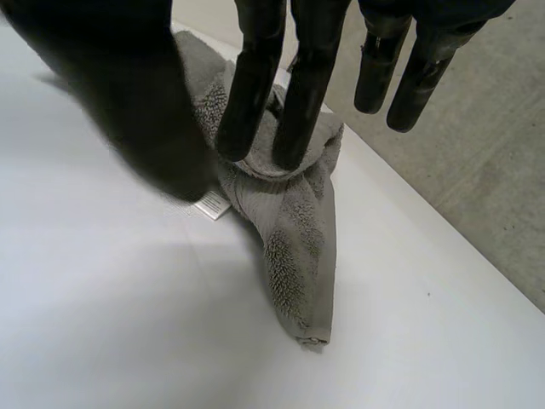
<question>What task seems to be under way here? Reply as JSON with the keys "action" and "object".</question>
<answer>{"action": "grasping or handling", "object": "grey towel"}</answer>
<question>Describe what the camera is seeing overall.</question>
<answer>A crumpled grey cloth lies on a smooth white surface, with a small white tag sticking out from it. Black robotic fingers reach in from the top of the view. A plain grey area that looks like concrete is visible at the right.</answer>
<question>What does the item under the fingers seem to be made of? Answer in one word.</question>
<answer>Fabric</answer>
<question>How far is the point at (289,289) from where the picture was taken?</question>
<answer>Approx. 0.217 meters</answer>
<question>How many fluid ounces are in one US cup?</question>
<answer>8 fluid ounces</answer>
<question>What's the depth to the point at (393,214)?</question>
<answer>Approx. 0.486 meters</answer>
